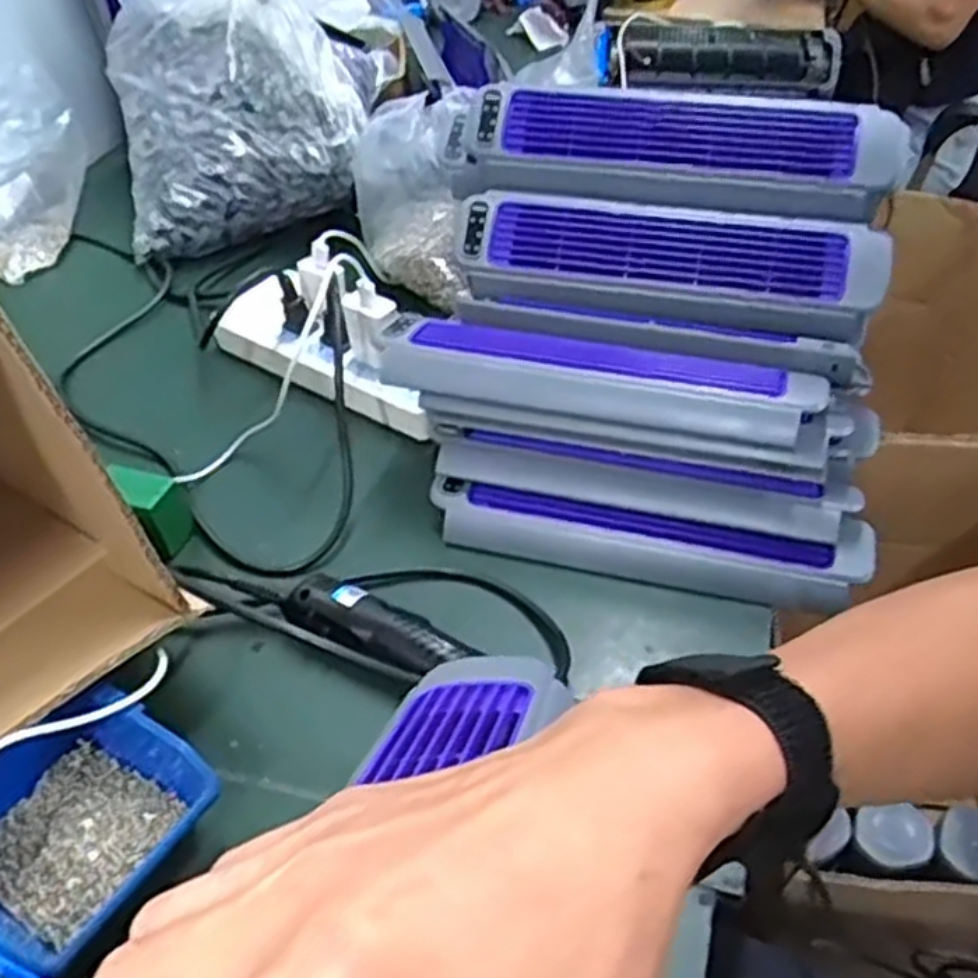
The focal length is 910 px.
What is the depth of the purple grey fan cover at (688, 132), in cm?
65.5
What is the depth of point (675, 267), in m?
0.624
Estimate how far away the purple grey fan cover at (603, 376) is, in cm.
60.5
